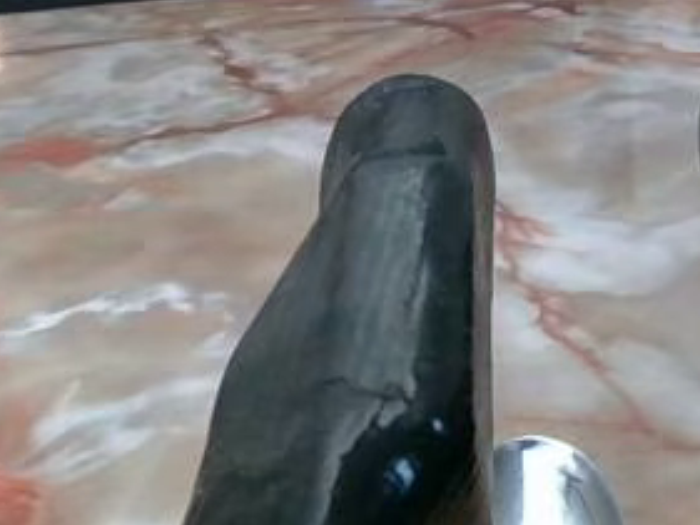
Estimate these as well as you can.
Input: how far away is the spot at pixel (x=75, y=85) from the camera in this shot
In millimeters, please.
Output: Around 645 millimetres.
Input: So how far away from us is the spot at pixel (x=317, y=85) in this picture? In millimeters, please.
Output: Around 579 millimetres.
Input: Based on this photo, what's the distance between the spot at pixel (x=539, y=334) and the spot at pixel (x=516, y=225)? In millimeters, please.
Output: Around 78 millimetres.
